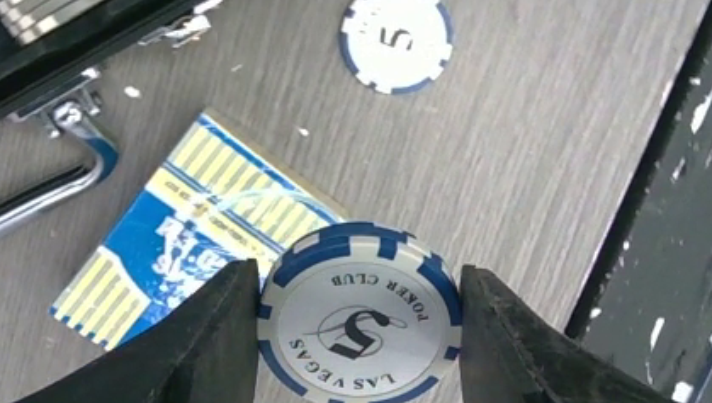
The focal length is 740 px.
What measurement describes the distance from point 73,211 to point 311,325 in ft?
0.536

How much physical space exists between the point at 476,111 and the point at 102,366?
207mm

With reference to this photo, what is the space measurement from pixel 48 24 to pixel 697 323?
272 millimetres

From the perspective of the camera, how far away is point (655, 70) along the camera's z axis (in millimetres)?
277

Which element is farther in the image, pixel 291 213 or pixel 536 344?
pixel 291 213

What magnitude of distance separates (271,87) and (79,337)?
0.122 meters

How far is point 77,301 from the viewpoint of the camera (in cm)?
25.9

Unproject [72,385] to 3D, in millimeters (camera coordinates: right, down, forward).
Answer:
(-32, 21, 84)

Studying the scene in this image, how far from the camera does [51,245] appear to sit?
0.901 ft

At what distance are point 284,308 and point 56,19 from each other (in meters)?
0.122

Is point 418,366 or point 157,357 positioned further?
point 418,366

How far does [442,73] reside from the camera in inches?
10.61

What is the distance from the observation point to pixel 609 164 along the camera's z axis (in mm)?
286

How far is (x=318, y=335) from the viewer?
0.141m

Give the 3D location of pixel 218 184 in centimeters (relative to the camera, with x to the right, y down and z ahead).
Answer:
(-4.7, -0.6, 25.2)

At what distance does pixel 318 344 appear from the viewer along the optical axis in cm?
14.2

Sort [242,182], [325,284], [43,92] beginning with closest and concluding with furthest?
[325,284]
[43,92]
[242,182]

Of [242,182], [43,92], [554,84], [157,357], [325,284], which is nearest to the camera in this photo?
[157,357]

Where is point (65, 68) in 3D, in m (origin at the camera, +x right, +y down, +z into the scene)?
(-0.088, -0.040, 0.223)

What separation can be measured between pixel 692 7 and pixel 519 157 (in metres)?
0.085

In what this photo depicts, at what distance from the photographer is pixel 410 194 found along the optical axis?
0.282 m

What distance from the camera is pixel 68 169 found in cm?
26.7
